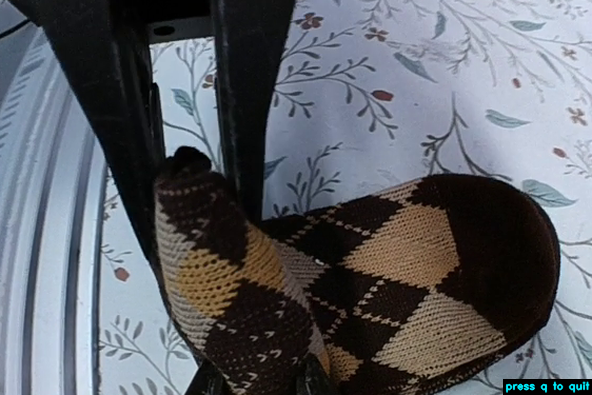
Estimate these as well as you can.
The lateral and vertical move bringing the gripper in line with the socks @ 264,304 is 0 millimeters to the right and 32 millimeters up.
